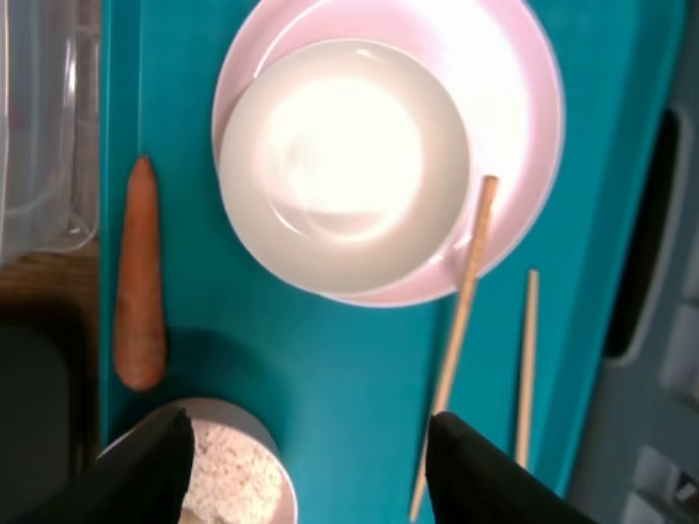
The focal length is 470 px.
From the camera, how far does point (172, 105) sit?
25.0 centimetres

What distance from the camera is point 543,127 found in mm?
268

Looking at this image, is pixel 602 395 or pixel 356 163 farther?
pixel 602 395

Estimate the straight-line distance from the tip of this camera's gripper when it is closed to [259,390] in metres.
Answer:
0.211

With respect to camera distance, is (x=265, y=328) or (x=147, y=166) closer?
(x=147, y=166)

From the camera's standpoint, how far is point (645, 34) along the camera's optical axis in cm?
27.6

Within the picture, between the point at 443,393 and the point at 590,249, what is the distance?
0.128 meters

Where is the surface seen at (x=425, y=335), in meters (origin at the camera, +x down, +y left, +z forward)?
(0.046, -0.047, 0.302)

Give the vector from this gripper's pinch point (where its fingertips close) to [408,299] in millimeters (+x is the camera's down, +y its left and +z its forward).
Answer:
(-13, -42, 178)

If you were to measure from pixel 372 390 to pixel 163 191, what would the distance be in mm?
177

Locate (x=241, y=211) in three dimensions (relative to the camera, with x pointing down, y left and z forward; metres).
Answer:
(-0.027, 0.059, 0.254)

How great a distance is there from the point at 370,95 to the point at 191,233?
5.01 inches

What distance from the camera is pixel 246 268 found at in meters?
0.276

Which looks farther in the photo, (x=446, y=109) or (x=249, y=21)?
(x=446, y=109)

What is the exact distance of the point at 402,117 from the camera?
26.7cm

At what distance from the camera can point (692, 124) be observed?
0.262 metres

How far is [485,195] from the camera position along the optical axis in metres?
0.250

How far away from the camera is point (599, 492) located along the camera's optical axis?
31.1 cm

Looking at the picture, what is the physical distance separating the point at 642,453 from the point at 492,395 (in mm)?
85

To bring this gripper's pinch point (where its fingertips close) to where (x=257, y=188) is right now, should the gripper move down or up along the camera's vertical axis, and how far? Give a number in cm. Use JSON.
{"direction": "up", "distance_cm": 7.5}

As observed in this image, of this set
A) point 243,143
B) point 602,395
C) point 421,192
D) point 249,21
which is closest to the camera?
point 249,21

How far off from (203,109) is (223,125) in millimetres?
19

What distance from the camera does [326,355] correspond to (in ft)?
0.970

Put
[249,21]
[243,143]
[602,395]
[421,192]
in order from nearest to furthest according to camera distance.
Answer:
1. [249,21]
2. [243,143]
3. [421,192]
4. [602,395]

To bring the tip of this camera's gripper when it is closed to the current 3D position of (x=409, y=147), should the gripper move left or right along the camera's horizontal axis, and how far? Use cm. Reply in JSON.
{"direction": "right", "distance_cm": 4.2}

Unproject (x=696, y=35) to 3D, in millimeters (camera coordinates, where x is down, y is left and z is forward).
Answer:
(-119, -181, 261)

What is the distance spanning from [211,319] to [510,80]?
218 millimetres
